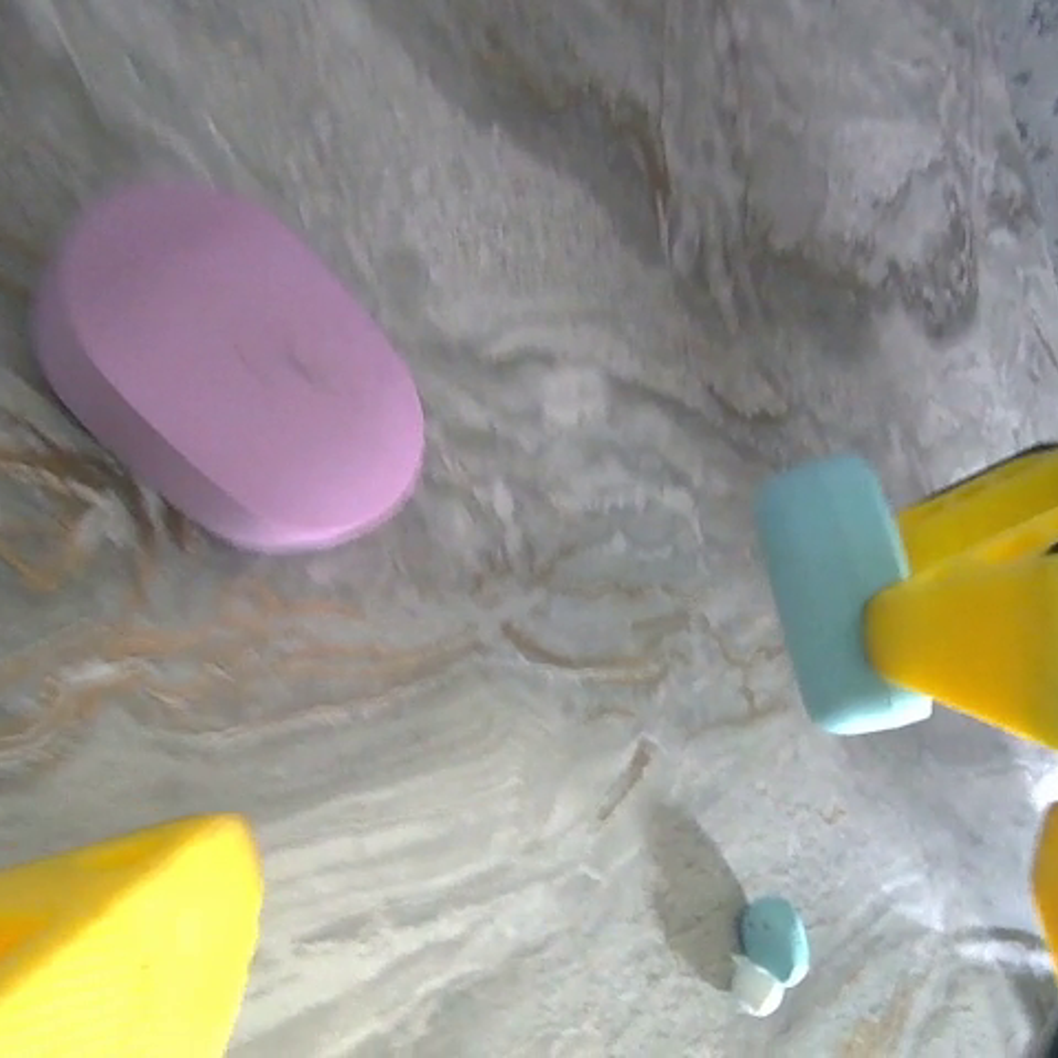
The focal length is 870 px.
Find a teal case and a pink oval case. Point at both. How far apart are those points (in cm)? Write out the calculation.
Teal case: pixel (836, 591), depth ~ 16.5 cm
Pink oval case: pixel (232, 364), depth ~ 12.4 cm
Gap in the image plane ~ 10.3 cm
Depth gap = 16.5 - 12.4 = 4.1 cm
Straight-line distance = sqrt(gap in the image plane**2 + depth gap**2) = sqrt(10.3**2 + 4.1**2) = 11.1 cm
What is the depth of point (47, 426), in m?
0.129
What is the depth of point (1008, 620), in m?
0.147
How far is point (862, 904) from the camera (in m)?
0.267
